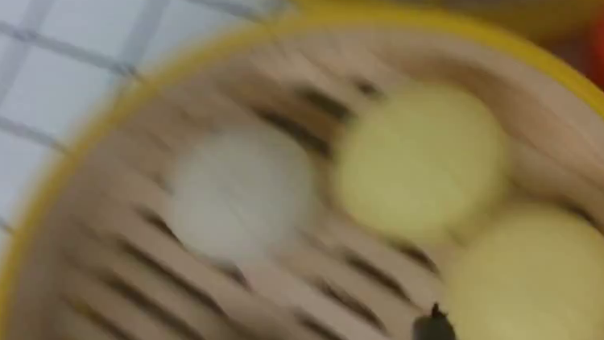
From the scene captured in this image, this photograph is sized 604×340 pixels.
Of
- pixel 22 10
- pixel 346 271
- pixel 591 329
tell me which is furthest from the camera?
pixel 22 10

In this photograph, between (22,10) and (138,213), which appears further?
(22,10)

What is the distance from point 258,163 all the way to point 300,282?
0.05 metres

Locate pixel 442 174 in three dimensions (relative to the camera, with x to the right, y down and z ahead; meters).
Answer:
(0.044, 0.001, 0.227)

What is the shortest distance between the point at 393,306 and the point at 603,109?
96mm

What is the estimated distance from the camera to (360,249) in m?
0.26

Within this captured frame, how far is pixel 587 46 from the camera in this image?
0.27 m

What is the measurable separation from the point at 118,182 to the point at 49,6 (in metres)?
0.11

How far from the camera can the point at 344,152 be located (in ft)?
0.80

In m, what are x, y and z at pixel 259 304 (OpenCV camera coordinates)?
(-0.015, 0.048, 0.262)

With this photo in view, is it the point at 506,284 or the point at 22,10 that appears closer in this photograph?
the point at 506,284

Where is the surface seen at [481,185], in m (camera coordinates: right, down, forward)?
(0.057, 0.005, 0.229)

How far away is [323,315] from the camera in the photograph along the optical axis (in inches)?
10.16

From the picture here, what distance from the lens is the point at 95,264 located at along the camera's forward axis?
27.2 cm

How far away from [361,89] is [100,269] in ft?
0.38

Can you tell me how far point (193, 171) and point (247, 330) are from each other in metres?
0.06

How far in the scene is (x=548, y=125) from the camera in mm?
240

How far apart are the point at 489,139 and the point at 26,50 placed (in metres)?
0.21

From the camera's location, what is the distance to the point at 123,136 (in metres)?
0.25

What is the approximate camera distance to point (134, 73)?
0.32 meters

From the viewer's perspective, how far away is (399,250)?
0.26 metres

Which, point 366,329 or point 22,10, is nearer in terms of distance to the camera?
point 366,329

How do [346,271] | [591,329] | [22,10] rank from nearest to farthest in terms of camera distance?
1. [591,329]
2. [346,271]
3. [22,10]
